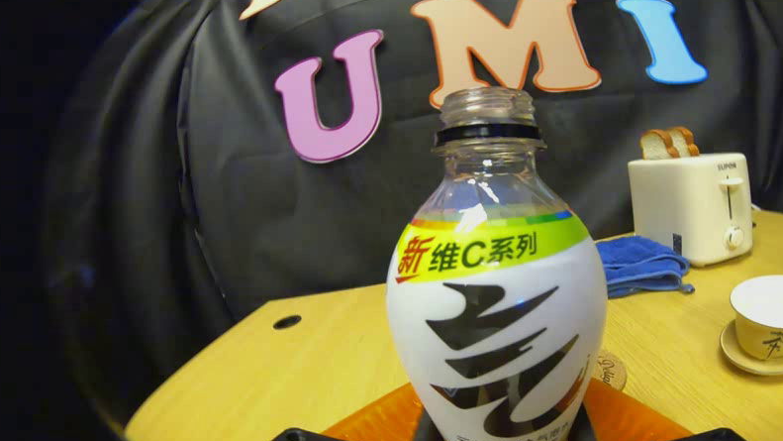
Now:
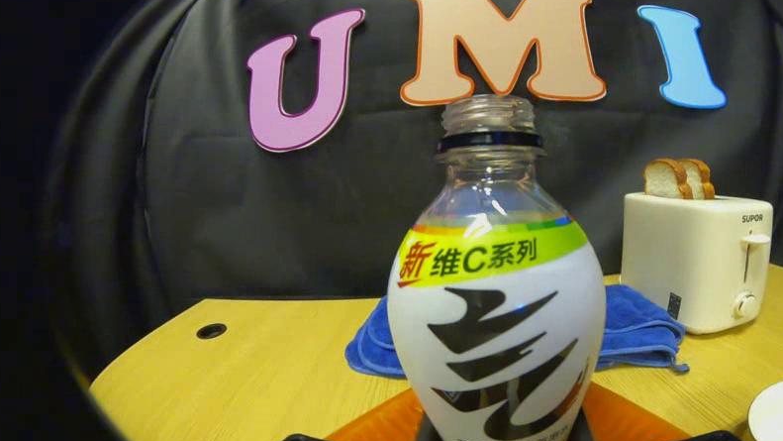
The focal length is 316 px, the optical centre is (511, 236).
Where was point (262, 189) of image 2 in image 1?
[313, 198]
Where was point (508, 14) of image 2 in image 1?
[507, 22]
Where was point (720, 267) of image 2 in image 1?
[708, 208]
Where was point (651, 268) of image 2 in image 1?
[656, 217]
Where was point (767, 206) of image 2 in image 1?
[740, 156]
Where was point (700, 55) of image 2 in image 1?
[678, 36]
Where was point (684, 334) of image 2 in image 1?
[688, 266]
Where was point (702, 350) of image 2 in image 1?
[705, 277]
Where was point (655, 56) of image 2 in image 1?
[639, 43]
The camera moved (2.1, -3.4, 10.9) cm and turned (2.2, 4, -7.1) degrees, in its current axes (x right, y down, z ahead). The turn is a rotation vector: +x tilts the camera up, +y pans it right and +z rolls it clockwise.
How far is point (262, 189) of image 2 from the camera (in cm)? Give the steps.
In image 1: (313, 198)
Lens distortion: too large to triangulate
Depth by eye ≈ 50.5 cm
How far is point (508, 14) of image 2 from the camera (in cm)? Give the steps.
In image 1: (507, 22)
Lens distortion: too large to triangulate
Depth by eye ≈ 47.3 cm
